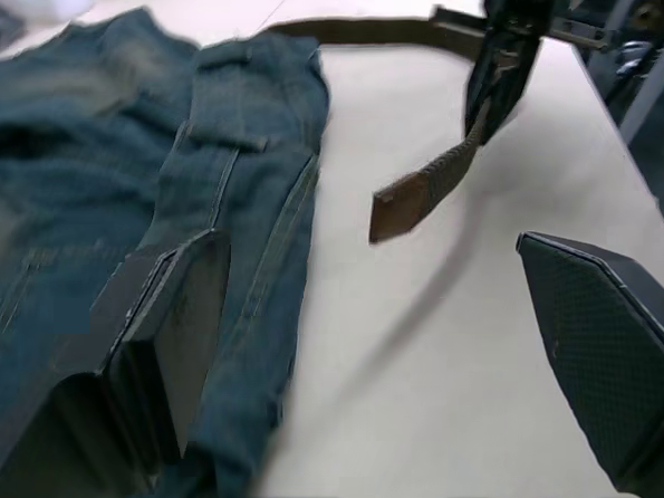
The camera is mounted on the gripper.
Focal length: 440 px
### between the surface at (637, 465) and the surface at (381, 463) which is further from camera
the surface at (381, 463)

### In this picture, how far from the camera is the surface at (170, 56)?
44.1 cm

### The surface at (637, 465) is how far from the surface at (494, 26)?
28.6 cm

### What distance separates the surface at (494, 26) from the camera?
28.0 cm

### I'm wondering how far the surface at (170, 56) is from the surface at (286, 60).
12.4 cm

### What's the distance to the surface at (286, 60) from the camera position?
41.3 cm

